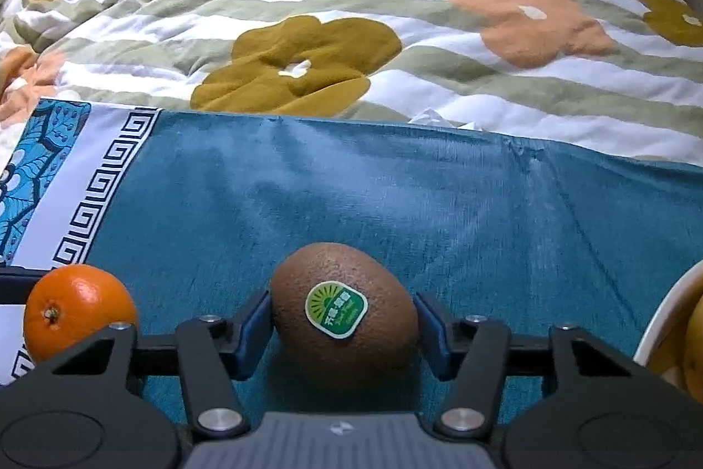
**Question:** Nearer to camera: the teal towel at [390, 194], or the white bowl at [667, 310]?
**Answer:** The white bowl.

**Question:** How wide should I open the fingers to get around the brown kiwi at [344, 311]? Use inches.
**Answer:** 1.7 inches.

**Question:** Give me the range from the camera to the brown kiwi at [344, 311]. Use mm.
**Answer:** 122 millimeters.

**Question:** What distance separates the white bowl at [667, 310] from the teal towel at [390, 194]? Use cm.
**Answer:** 14.5 centimeters.

